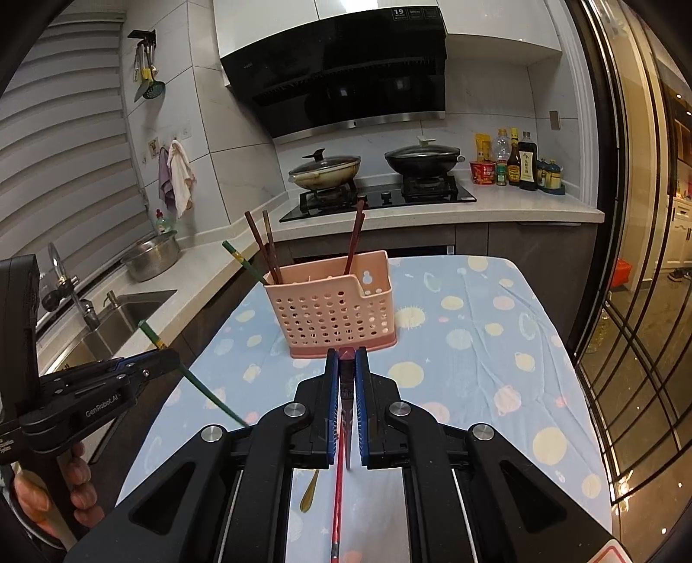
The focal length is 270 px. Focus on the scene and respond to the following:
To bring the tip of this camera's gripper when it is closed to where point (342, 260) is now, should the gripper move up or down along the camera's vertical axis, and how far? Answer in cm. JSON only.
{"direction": "up", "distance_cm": 8.4}

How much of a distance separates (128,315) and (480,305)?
106.9cm

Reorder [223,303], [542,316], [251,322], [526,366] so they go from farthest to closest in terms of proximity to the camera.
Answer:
[223,303] → [251,322] → [542,316] → [526,366]

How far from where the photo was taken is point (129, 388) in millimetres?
106

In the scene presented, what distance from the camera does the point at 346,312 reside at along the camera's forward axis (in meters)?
0.397

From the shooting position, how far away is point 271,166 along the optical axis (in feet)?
4.176

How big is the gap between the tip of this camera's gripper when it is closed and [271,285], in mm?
278

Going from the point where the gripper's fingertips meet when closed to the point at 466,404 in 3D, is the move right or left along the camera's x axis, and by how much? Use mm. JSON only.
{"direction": "right", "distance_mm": 157}

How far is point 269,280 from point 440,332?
296 millimetres

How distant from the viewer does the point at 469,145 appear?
1.124 metres

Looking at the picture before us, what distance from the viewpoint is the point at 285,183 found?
1417 mm

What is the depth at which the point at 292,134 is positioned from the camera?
119.6 cm

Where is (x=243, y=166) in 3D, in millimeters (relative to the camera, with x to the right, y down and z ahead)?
(-459, -551, 1031)

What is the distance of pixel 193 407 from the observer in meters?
0.375

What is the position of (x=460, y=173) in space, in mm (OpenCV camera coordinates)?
(580, -603, 1201)

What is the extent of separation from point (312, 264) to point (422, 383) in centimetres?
24.6

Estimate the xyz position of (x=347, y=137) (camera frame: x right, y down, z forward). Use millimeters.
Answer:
(-3, -793, 1223)

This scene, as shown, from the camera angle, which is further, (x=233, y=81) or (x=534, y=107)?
(x=534, y=107)

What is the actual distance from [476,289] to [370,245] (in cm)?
46.3

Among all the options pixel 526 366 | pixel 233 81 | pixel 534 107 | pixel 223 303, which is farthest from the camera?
pixel 534 107

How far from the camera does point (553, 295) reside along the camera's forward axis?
870mm

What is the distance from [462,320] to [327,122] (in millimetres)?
1155

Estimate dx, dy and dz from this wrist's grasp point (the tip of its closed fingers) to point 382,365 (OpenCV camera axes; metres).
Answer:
(0.054, 0.079, 0.275)

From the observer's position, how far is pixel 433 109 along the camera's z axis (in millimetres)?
1011

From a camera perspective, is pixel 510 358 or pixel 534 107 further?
pixel 534 107

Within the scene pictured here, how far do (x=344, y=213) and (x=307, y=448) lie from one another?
0.940 metres
